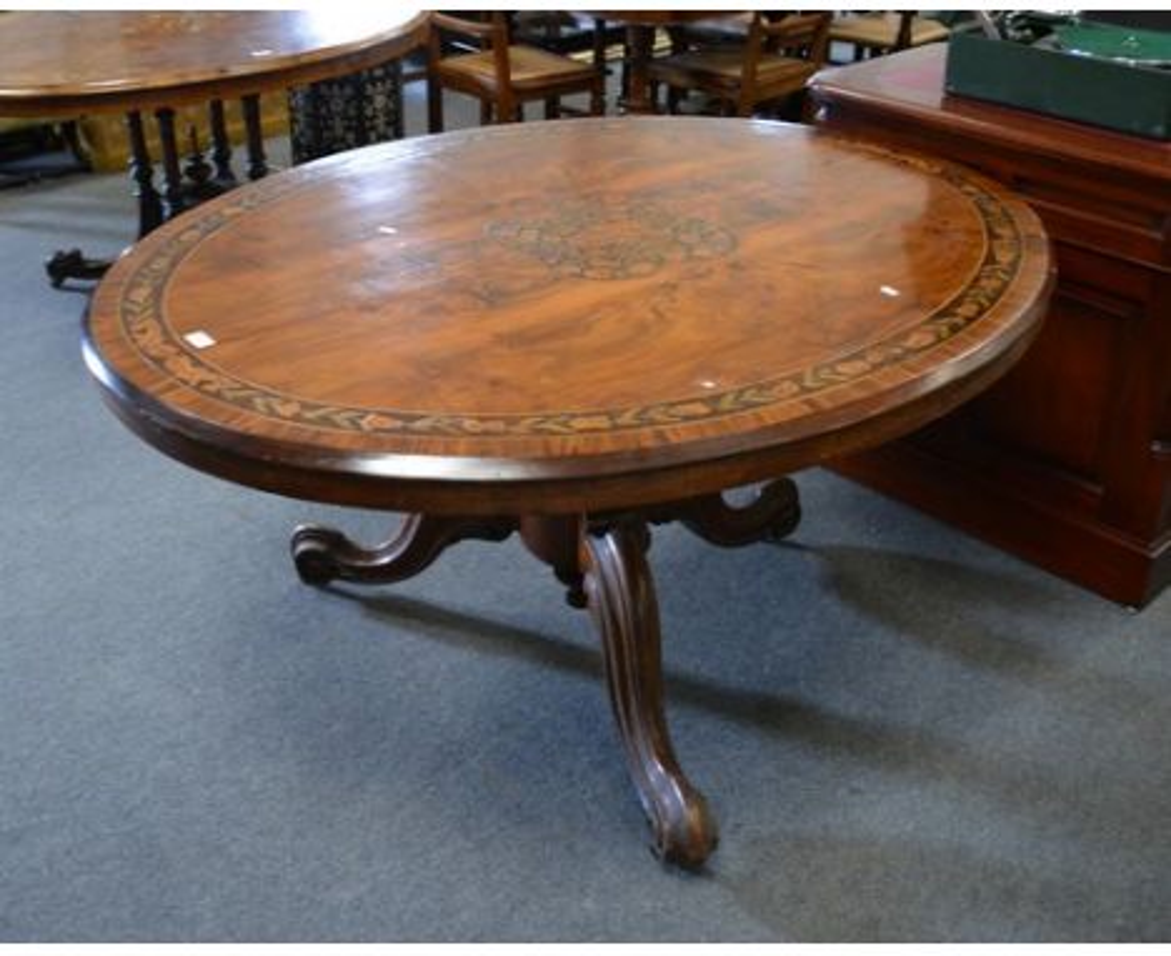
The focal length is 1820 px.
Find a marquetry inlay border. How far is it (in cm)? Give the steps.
Position in the image: (546, 424)
Edges: (133, 349), (1012, 281)
Span in pixels = sqrt((1012 - 133)**2 + (349 - 281)**2) = 882 px
Physical span ~ 118.0 cm
Depth = focal length * physical span / span in pixels = 1820 * 118.0 / 882 = 243.5 cm
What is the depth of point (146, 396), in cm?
234.0
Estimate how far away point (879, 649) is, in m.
3.21
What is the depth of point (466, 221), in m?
2.84
